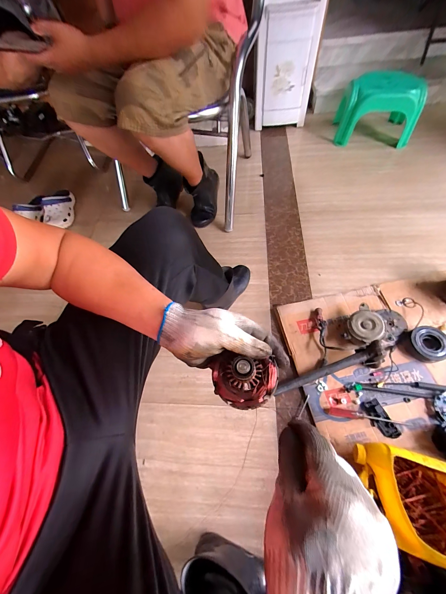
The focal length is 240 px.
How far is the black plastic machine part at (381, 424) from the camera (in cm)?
63.0
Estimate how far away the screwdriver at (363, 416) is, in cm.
64.1
